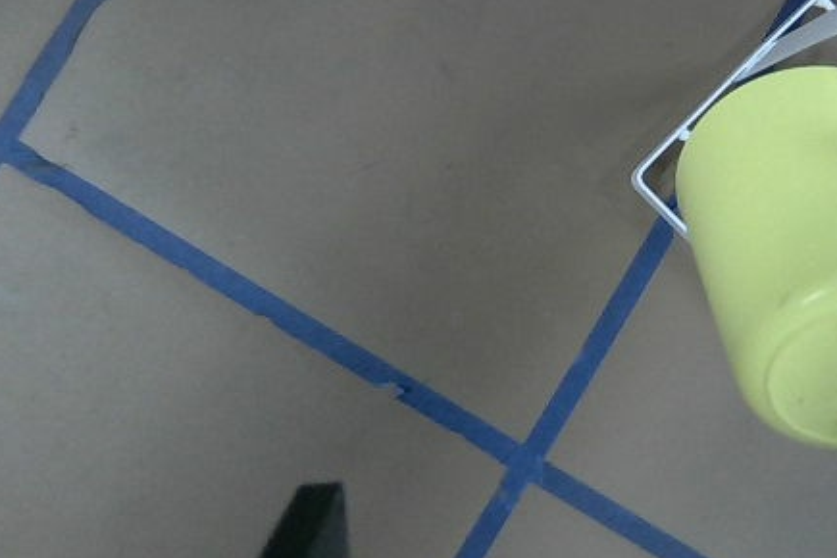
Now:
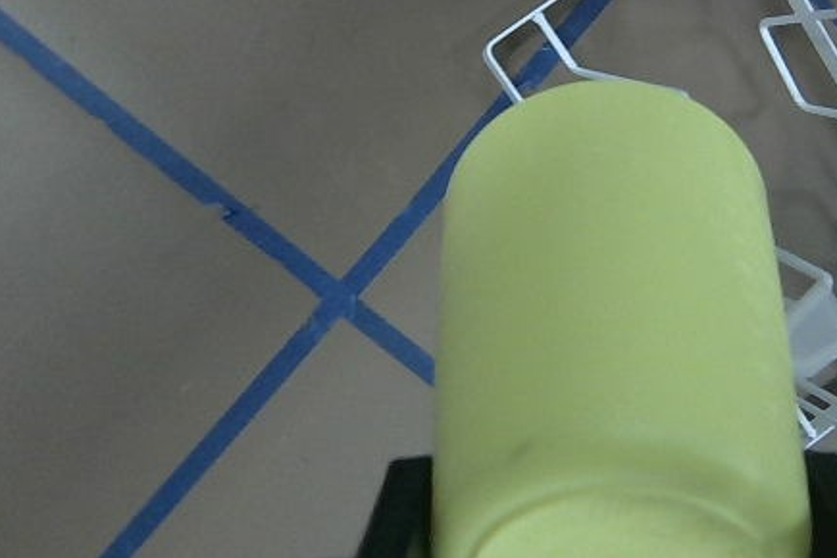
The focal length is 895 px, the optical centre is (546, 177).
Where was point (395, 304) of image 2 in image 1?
[583, 460]
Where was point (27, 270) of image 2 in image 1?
[217, 480]
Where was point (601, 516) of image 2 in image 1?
moved
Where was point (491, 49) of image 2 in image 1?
[641, 175]
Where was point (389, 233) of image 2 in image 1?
[567, 386]
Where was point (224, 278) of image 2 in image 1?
[408, 459]
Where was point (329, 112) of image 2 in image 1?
[487, 270]
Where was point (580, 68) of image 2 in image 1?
hidden
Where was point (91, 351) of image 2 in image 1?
hidden
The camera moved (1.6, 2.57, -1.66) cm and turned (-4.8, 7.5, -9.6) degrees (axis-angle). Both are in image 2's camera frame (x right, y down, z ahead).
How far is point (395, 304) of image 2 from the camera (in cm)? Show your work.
Same point in image 1: (583, 460)
Lens distortion: small
Without the rotation = (583, 460) rotated by (4.8, -7.5, 9.6) degrees = (426, 374)
Parallax in y = 374 - 304 = 70 px
Pixels from centre = 374 - 177 = 197 px
Depth = (focal length * move down - pixels from centre * move ahead) / parallax = (895 * 2.57 - 197 * (-1.66)) / 70 = (2300.15 - (-327.02)) / 70 = 2627.17 / 70 = 37.5 cm
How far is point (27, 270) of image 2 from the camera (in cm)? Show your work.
Same point in image 1: (217, 480)
Lens distortion: small
Without the rotation = (217, 480) rotated by (4.8, -7.5, 9.6) degrees = (44, 344)
Parallax in y = 344 - 270 = 74 px
Pixels from centre = 344 - 177 = 167 px
Depth = (focal length * move down - pixels from centre * move ahead) / parallax = (895 * 2.57 - 167 * (-1.66)) / 74 = (2300.15 - (-277.22)) / 74 = 2577.37 / 74 = 34.8 cm
